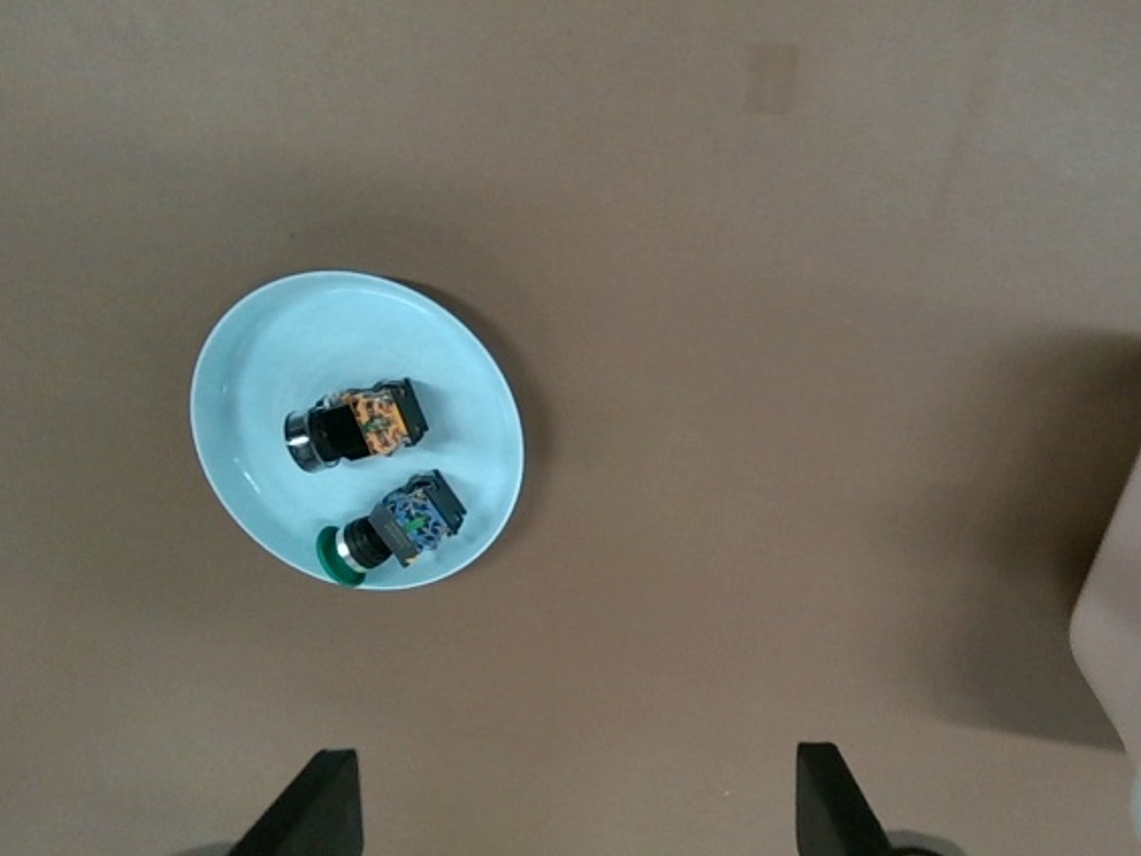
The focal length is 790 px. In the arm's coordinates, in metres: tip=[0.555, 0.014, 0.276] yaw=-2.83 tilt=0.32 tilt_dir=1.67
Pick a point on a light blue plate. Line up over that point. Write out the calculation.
Light blue plate: at (312, 334)
Spot straight below the gripper: (646, 383)
Error right in the image ≈ -0.181 m
Error up in the image ≈ 0.028 m
Image right, in the arm's axes = (cos(yaw), sin(yaw)) = (cos(-2.83), sin(-2.83)) = (-0.952, -0.307)
Image up, in the arm's axes = (-sin(yaw), cos(yaw)) = (0.307, -0.952)
Move = error right × image right + error up × image up = -0.181 × (-0.952, -0.307) + 0.028 × (0.307, -0.952) = (0.181, 0.029) m
New position = tip + move = (0.555, 0.014) + (0.181, 0.029) = (0.736, 0.043) m
Length of the move = √(0.181² + 0.029²) = 0.183 m
Lined up before the move (within 0.02 m)? 0.183 ≥ 0.02, so no
